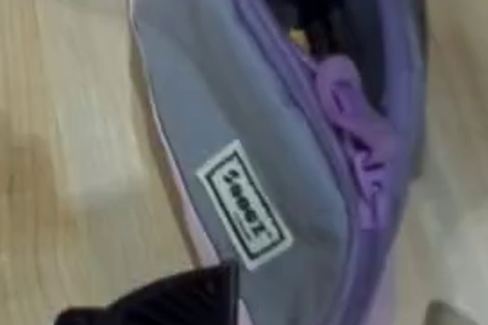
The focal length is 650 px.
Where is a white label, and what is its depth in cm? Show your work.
Position in the image: (252, 222)
Opposite edges: (215, 156), (271, 258)
Apparent size = sqrt((271 - 215)**2 + (258 - 156)**2) = 116 px
Actual size ~ 3.9 cm
Distance from the camera = focal length * actual size / apparent size = 650 * 3.9 / 116 = 21.9 cm
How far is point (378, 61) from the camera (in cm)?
20.3
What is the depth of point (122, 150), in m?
0.273
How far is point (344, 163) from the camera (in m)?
0.183
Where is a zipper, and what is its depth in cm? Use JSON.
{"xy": [324, 84], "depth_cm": 18.1}
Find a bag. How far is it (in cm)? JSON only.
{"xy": [288, 106], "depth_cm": 18.7}
